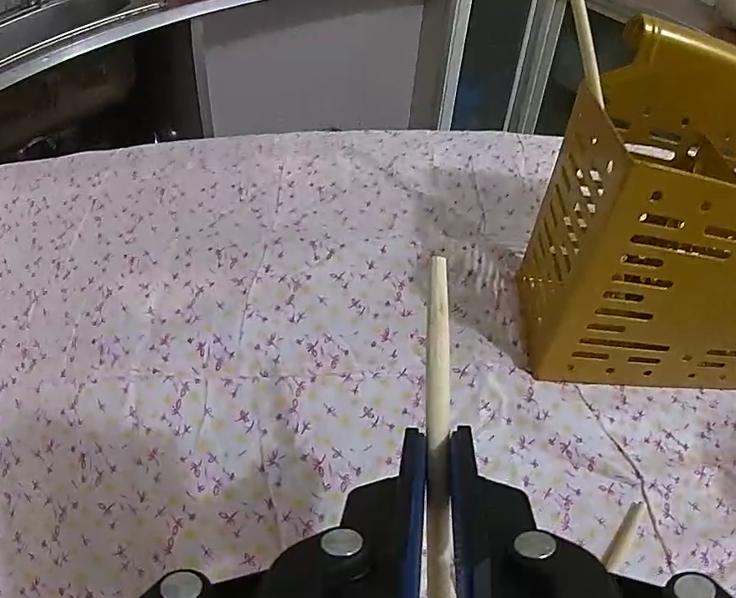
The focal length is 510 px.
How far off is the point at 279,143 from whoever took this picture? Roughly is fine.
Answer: 38 cm
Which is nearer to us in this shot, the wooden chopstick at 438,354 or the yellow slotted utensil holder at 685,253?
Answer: the wooden chopstick
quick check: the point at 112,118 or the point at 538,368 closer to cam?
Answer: the point at 538,368
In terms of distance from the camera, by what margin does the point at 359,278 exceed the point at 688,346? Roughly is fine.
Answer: 6 cm
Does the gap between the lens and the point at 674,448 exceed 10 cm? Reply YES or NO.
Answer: YES
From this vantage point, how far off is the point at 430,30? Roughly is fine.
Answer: 108 cm
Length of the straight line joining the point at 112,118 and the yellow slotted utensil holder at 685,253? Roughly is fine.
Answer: 94 cm
